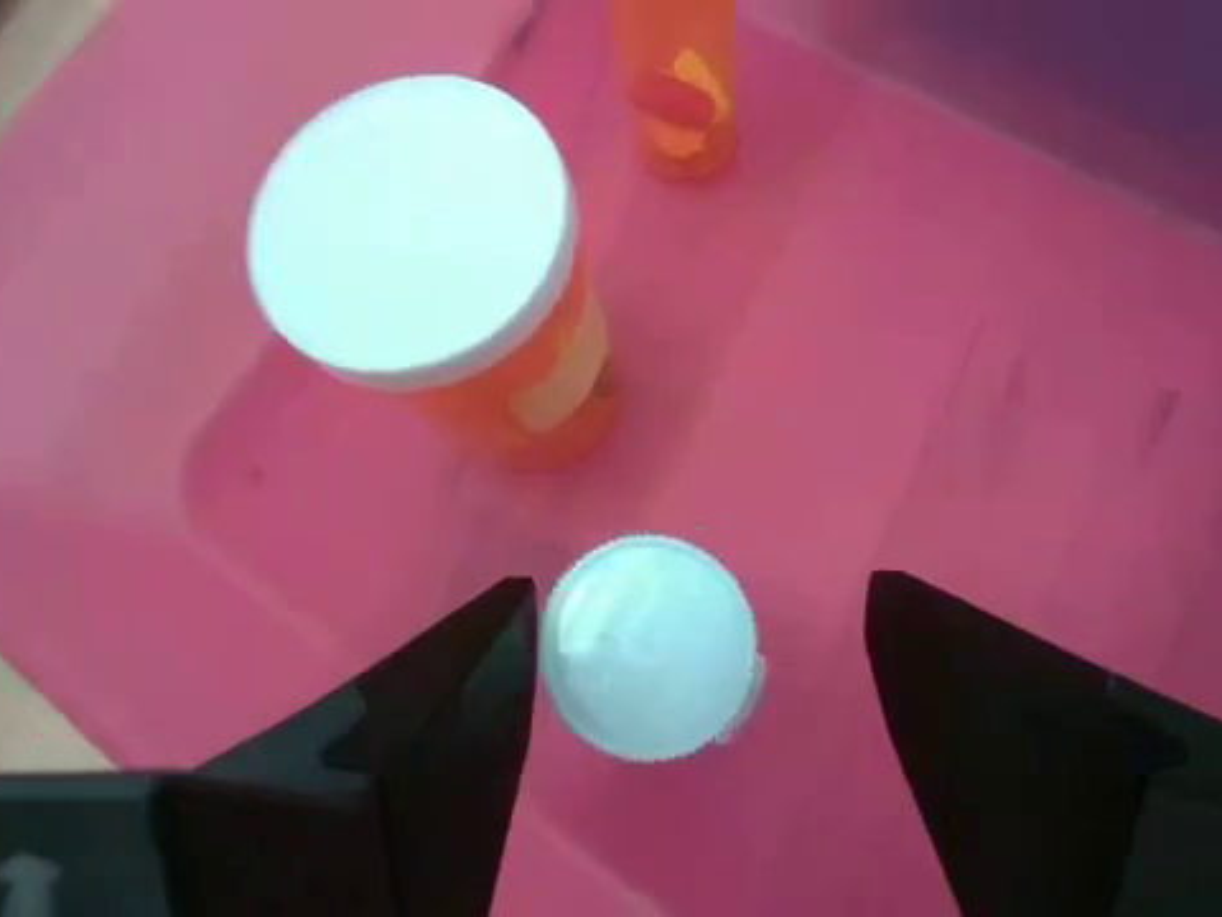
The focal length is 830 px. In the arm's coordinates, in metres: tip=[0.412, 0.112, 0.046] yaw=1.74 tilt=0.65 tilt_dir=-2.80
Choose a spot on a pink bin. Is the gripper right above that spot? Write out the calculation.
Pink bin: at (1006, 380)
Where the gripper would land: (697, 611)
Offset right in the picture ≈ 0.062 m
Offset up in the picture ≈ 0.051 m
Picture right, in the arm's axes = (cos(yaw), sin(yaw)) = (cos(1.74), sin(1.74)) = (-0.168, 0.986)
Picture up, in the arm's axes = (-sin(yaw), cos(yaw)) = (-0.986, -0.168)
Move = offset right × picture right + offset up × picture up = 0.062 × (-0.168, 0.986) + 0.051 × (-0.986, -0.168) = (-0.061, 0.053) m
New position = tip + move = (0.412, 0.112) + (-0.061, 0.053) = (0.351, 0.165) m
Length of the move = √((-0.061)² + 0.053²) = 0.081 m
Lined up (within 0.02 m)? 0.081 ≥ 0.02, so no
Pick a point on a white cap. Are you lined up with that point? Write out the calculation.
White cap: at (413, 212)
Where the gripper would land: (697, 611)
Offset right in the picture ≈ -0.036 m
Offset up in the picture ≈ 0.054 m
Picture right, in the arm's axes = (cos(yaw), sin(yaw)) = (cos(1.74), sin(1.74)) = (-0.168, 0.986)
Picture up, in the arm's axes = (-sin(yaw), cos(yaw)) = (-0.986, -0.168)
Move = offset right × picture right + offset up × picture up = -0.036 × (-0.168, 0.986) + 0.054 × (-0.986, -0.168) = (-0.047, -0.045) m
New position = tip + move = (0.412, 0.112) + (-0.047, -0.045) = (0.365, 0.067) m
Length of the move = √((-0.047)² + (-0.045)²) = 0.065 m
Lined up (within 0.02 m)? 0.065 ≥ 0.02, so no
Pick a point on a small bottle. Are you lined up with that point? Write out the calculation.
Small bottle: at (683, 59)
Where the gripper would land: (697, 611)
Offset right in the picture ≈ 0.000 m
Offset up in the picture ≈ 0.105 m
Picture right, in the arm's axes = (cos(yaw), sin(yaw)) = (cos(1.74), sin(1.74)) = (-0.168, 0.986)
Picture up, in the arm's axes = (-sin(yaw), cos(yaw)) = (-0.986, -0.168)
Move = offset right × picture right + offset up × picture up = 0.000 × (-0.168, 0.986) + 0.105 × (-0.986, -0.168) = (-0.104, -0.018) m
New position = tip + move = (0.412, 0.112) + (-0.104, -0.018) = (0.308, 0.094) m
Length of the move = √((-0.104)² + (-0.018)²) = 0.106 m
Lined up (within 0.02 m)? 0.106 ≥ 0.02, so no
